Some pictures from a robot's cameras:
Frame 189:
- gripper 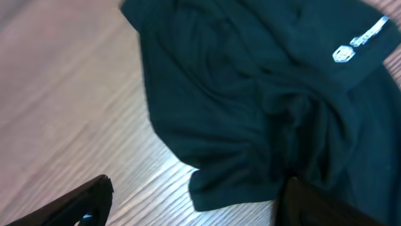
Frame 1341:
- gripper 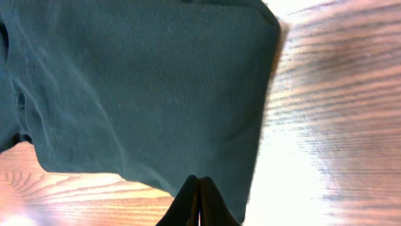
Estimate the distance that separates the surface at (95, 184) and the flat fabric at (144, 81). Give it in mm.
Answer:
roughly 189 millimeters
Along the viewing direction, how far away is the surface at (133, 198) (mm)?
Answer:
It's roughly 236 millimeters from the lens.
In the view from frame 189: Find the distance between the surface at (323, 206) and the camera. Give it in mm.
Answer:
68 millimeters.
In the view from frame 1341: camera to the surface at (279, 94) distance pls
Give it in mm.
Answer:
I'd estimate 126 millimeters.
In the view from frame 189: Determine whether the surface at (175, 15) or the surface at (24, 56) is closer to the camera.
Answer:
The surface at (175, 15) is the nearer one.
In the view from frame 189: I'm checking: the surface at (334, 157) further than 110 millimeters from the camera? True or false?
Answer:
True
